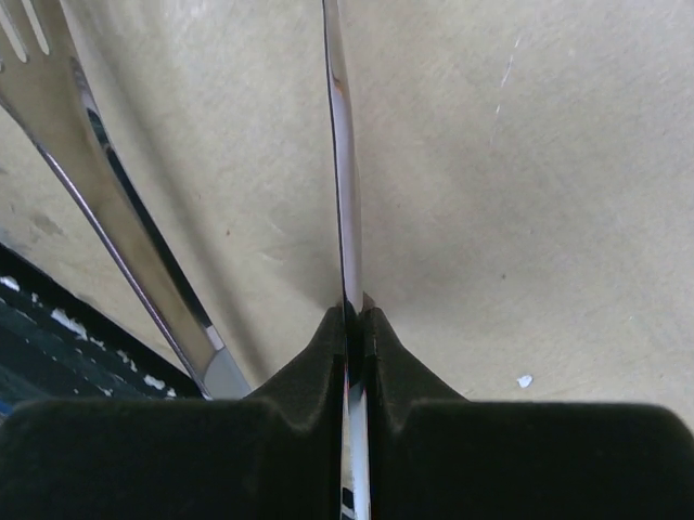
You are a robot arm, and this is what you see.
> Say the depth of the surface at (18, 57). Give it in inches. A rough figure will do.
4 in
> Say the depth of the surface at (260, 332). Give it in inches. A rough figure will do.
6 in
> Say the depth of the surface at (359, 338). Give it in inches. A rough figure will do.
5 in
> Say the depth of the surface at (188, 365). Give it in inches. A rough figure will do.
6 in
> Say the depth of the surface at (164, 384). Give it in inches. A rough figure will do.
7 in
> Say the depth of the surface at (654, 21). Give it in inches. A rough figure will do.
4 in
